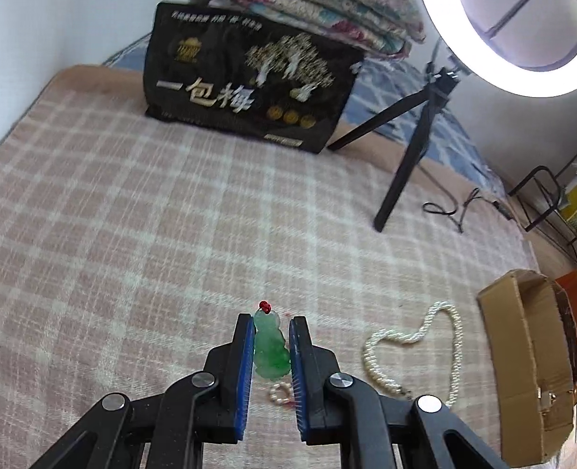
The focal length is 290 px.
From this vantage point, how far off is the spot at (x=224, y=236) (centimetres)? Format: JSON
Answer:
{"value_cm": 25.0}
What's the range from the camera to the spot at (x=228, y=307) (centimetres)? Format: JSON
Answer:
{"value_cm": 21.5}
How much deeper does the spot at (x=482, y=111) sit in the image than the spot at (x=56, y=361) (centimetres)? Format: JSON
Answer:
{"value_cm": 128.1}
